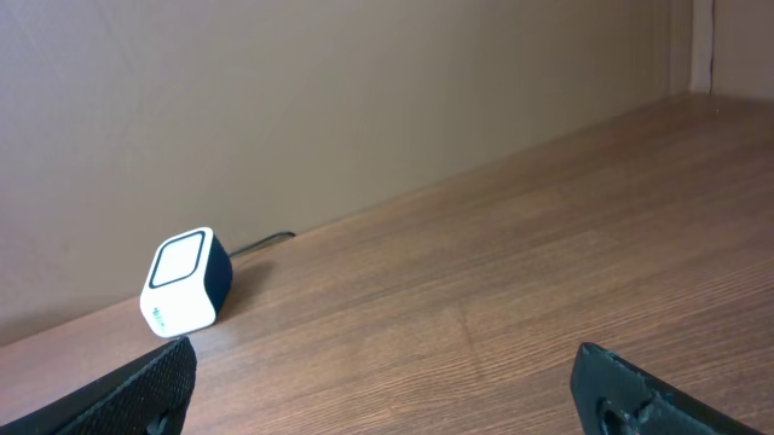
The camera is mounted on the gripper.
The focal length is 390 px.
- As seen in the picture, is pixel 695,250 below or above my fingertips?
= above
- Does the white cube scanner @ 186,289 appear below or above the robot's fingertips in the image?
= above
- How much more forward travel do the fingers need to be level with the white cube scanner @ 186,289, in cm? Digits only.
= 31.5
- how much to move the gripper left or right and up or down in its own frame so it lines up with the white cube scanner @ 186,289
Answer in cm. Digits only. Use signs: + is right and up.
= (-23.8, -20.3)
